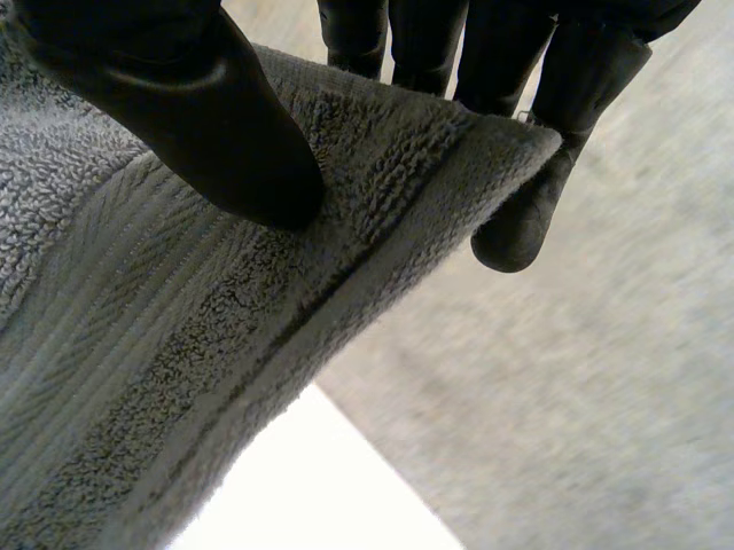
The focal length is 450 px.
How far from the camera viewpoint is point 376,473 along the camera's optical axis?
0.733 meters

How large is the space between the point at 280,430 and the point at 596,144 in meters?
0.612

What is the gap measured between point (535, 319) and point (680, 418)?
236mm

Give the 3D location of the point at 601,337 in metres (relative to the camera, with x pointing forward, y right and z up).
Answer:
(0.650, 0.345, -0.096)

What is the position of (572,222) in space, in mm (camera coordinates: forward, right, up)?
(649, 303, 70)

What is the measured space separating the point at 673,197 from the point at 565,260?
159mm

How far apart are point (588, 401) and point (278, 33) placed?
0.769 metres

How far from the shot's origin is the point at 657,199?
61.3 cm

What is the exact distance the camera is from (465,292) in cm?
70.5

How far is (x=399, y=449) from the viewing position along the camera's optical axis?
30.01 inches

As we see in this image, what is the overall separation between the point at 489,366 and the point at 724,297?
1.068 ft

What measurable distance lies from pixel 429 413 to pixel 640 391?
1.019ft

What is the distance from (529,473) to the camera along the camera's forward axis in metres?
0.699

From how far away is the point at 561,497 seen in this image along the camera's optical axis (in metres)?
0.687

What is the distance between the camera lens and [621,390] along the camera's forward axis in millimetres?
648

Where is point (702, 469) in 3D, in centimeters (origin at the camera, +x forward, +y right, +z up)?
(62.3, 47.3, -27.6)

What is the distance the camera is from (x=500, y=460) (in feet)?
2.333

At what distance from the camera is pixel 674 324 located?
0.619m
